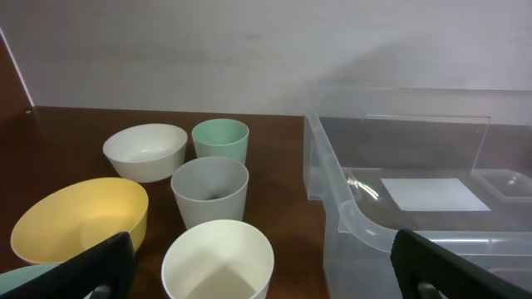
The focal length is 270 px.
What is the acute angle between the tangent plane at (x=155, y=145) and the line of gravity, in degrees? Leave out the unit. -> 33
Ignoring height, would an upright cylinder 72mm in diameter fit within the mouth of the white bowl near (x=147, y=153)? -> Yep
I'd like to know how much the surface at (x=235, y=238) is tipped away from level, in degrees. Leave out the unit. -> 78
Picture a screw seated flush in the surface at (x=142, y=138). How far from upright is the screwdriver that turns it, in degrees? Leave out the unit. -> 66
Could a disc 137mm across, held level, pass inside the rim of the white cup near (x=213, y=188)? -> Nope
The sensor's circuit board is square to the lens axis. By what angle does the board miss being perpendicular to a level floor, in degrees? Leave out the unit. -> 30
